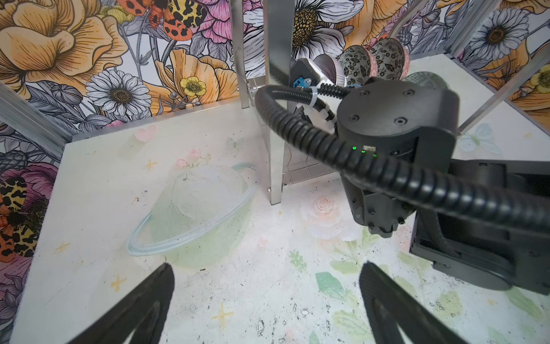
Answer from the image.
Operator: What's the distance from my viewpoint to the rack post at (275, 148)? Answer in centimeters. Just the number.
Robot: 24.0
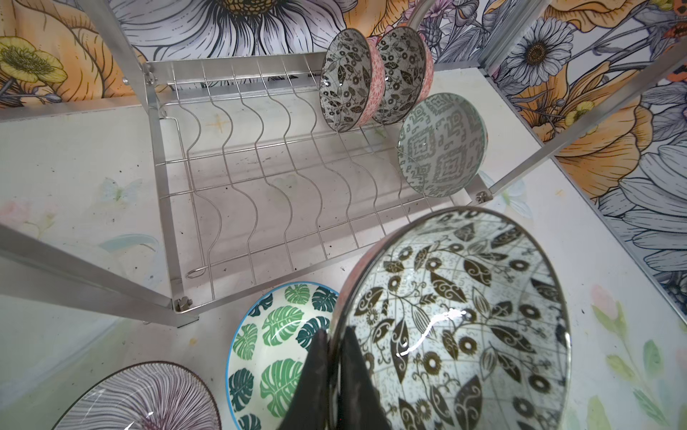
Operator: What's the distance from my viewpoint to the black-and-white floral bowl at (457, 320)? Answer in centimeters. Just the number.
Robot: 14.2
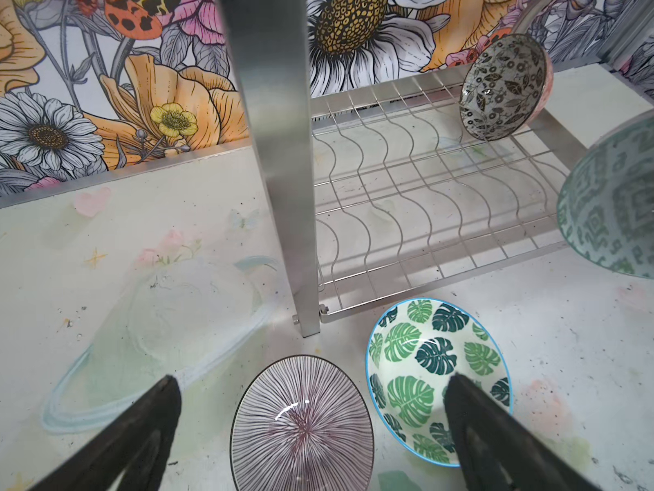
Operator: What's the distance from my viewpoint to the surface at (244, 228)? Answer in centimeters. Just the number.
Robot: 37.1
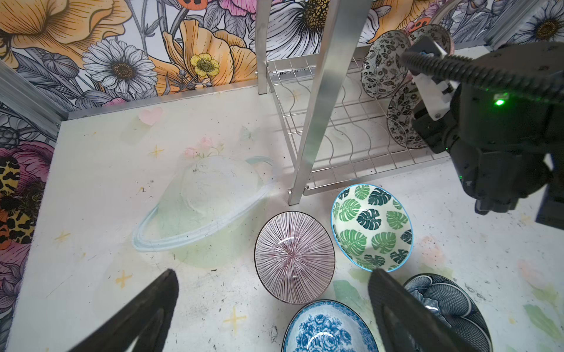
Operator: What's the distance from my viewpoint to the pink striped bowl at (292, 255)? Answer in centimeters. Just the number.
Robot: 31.9
